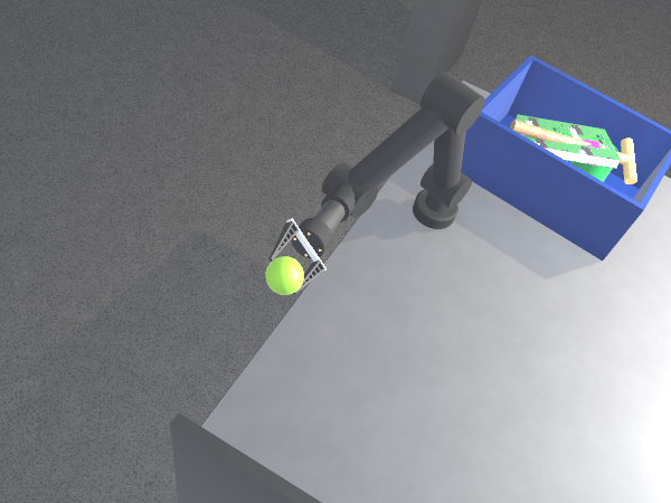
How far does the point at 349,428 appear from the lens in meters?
1.07

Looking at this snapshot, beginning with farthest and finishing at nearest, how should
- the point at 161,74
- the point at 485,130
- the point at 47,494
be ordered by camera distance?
the point at 161,74
the point at 47,494
the point at 485,130

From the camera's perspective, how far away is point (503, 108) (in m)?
1.59

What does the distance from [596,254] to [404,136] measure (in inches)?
22.95

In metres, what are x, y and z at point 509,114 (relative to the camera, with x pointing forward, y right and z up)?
(1.668, 0.451, 0.355)

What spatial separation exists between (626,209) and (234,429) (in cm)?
87.8

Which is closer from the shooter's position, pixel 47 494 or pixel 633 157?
pixel 633 157

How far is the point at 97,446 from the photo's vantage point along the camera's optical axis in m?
1.76

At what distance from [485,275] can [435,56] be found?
1640 millimetres

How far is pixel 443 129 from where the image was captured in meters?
1.08

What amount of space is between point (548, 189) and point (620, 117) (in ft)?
0.96

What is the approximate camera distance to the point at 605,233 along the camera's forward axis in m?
1.36

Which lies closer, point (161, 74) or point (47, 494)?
point (47, 494)

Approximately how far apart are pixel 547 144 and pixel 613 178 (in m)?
0.29

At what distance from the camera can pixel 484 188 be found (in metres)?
1.49

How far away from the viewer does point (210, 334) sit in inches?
79.89

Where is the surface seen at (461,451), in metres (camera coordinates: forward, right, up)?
(1.082, 0.213, -0.337)

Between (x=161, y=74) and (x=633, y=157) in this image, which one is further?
(x=161, y=74)

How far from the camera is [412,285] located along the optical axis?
128.1cm

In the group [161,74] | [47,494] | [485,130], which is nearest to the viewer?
[485,130]

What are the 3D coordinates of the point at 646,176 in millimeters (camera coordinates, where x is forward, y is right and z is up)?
(1540, 747, 181)

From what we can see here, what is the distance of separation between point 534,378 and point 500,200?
449mm

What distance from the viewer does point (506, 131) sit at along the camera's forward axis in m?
1.36
